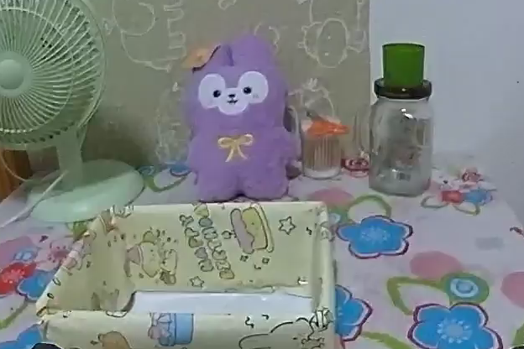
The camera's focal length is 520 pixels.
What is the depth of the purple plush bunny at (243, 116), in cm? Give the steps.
Actual span ≈ 12.7 cm
Edge pixels: (186, 119), (284, 115)
Span in the image = √((284 - 186)² + (119 - 115)²) = 98 px
Distance = focal length · actual span / span in the image = 520 · 12.7 / 98 = 67.4 cm
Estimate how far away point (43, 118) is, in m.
0.542
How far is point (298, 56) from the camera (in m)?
0.712
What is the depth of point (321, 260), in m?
0.359
